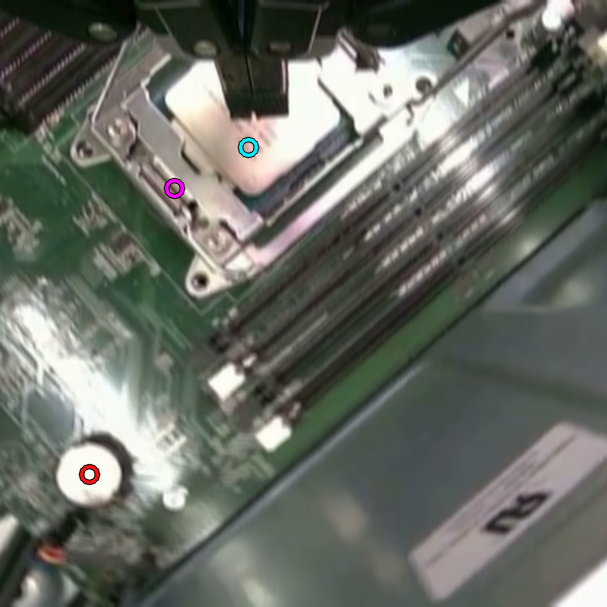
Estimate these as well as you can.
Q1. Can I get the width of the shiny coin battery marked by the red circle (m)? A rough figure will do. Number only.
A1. 0.02

